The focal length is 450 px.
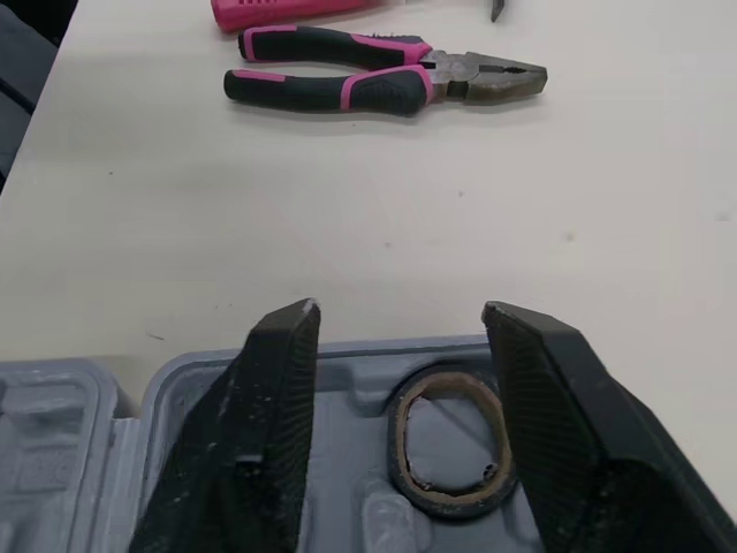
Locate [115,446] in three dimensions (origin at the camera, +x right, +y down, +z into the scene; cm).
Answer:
(-7.1, 4.6, 12.6)

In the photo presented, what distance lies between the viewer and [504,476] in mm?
131

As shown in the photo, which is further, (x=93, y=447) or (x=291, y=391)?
(x=93, y=447)

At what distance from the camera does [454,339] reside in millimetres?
145

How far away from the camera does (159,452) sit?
131mm

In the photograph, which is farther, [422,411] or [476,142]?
[476,142]

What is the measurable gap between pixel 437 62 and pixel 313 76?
0.063 m

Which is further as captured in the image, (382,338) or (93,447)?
(382,338)

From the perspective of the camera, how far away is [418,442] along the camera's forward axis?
13.7cm

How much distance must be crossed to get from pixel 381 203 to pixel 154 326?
0.102m

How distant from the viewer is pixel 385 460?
5.35 inches

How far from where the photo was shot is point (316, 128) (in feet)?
0.708

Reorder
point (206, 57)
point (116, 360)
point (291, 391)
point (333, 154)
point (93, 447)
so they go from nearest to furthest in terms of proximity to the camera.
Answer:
point (291, 391) < point (93, 447) < point (116, 360) < point (333, 154) < point (206, 57)

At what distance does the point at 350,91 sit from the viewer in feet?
0.679

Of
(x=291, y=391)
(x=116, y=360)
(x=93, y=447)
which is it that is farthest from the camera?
(x=116, y=360)

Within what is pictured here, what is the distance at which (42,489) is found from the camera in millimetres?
126

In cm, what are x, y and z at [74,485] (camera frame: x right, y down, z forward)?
(-7.9, 5.4, 11.9)

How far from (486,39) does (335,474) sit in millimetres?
238

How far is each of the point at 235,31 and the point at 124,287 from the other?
164mm

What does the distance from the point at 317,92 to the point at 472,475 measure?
0.172 metres

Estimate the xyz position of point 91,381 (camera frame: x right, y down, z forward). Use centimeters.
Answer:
(-8.2, 3.0, 13.2)

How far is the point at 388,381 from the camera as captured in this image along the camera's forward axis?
0.468 ft

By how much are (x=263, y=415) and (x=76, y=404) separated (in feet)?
0.337
